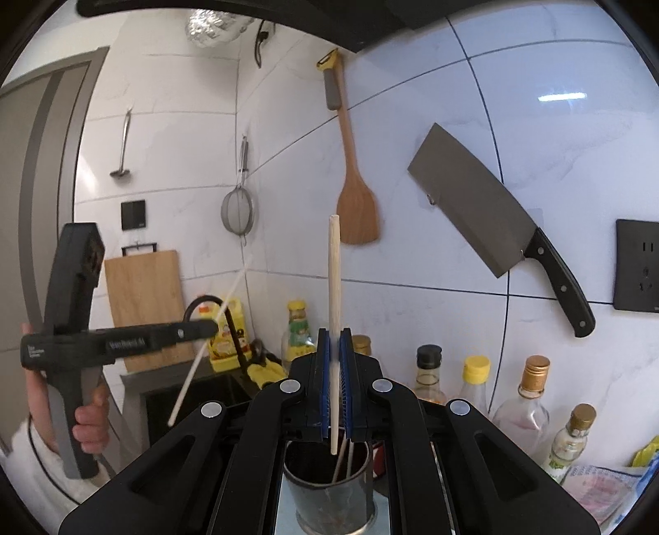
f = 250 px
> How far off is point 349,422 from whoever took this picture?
7 cm
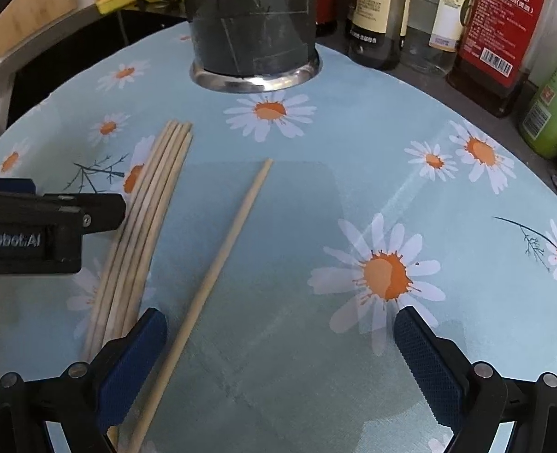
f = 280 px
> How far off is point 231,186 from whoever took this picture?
15 cm
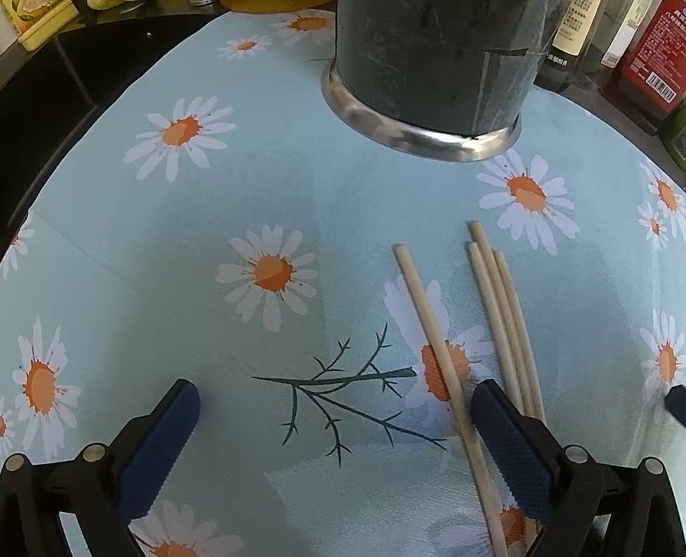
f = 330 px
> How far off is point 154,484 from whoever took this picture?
7 cm
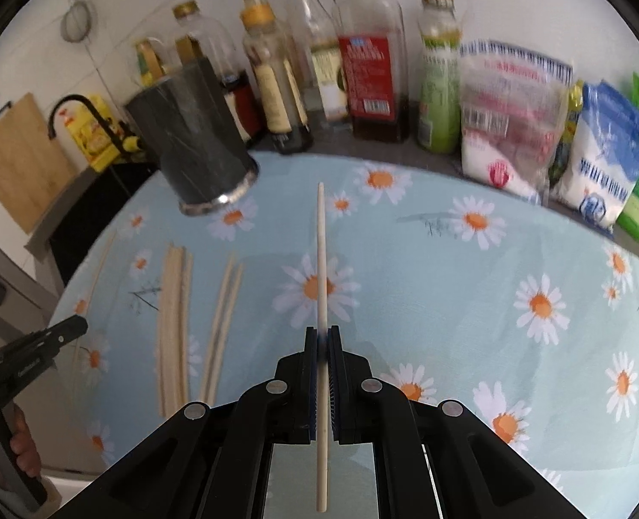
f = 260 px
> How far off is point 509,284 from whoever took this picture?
17 cm
